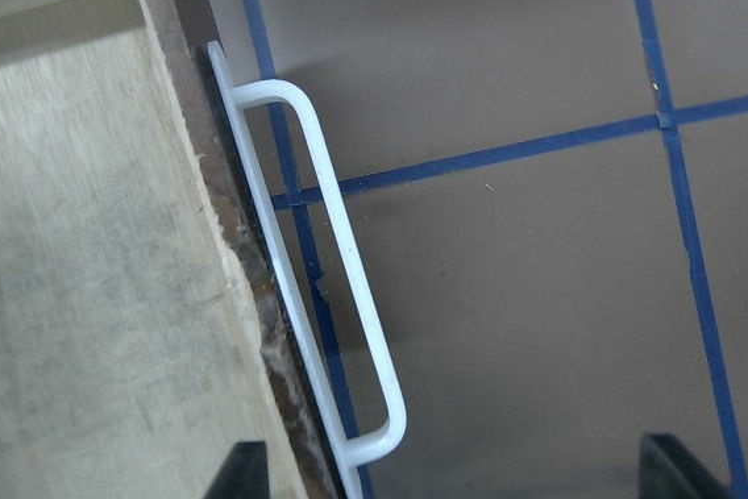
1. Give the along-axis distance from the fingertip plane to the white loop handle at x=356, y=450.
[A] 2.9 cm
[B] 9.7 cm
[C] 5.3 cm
B
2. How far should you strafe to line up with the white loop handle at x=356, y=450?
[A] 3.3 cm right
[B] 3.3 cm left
B
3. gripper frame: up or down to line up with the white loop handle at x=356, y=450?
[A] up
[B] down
B
